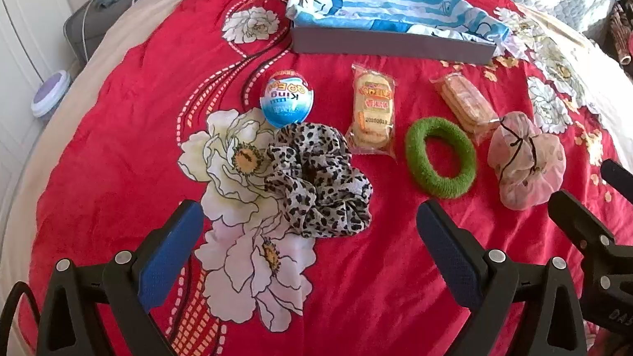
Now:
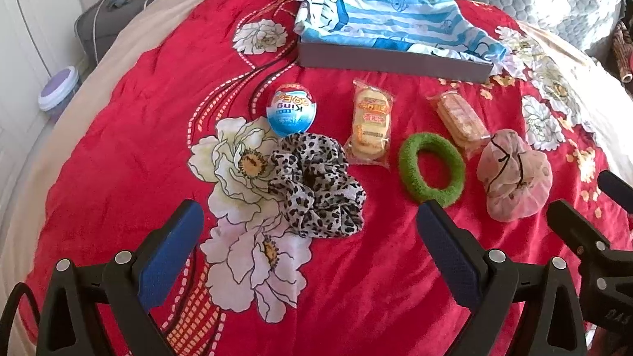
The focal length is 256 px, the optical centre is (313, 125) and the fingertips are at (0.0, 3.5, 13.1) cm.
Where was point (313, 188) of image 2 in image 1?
[315, 183]
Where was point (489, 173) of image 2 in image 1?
[500, 158]
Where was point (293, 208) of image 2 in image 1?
[293, 206]
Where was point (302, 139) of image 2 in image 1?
[300, 130]
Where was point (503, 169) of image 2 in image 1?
[516, 154]
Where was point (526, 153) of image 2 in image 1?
[538, 136]
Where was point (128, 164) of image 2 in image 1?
[116, 167]
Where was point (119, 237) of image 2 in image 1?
[110, 247]
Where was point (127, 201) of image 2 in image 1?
[117, 207]
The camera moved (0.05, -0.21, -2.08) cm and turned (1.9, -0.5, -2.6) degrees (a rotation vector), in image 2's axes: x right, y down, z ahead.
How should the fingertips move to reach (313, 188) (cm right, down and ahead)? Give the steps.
Same point in image 1: (315, 183)
Lens distortion: small
Without the rotation = (315, 183) rotated by (-1.9, 0.5, 2.6) degrees = (314, 192)
Parallax in y = 192 − 188 = 4 px, too small to triangulate
Depth by eye ≈ 21.4 cm
Right of the camera ≈ 0.1 cm
Down from the camera ≈ 5.4 cm
From the fingertips = (right, down, depth) − fingertips = (0.1, 5.4, 21.4) − (0.0, 3.5, 13.1) = (0.1, 1.9, 8.3) cm
Would closing now pinch that exact spot? no
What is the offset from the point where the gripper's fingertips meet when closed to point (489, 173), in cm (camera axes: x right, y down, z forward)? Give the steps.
Same point in image 1: (500, 158)
Lens distortion: too large to triangulate
Depth by eye ≈ 21.7 cm
Right of the camera ≈ 18.4 cm
Down from the camera ≈ 5.0 cm
From the fingertips = (right, down, depth) − fingertips = (18.4, 5.0, 21.7) − (0.0, 3.5, 13.1) = (18.4, 1.5, 8.6) cm
Would closing now pinch that exact spot? no
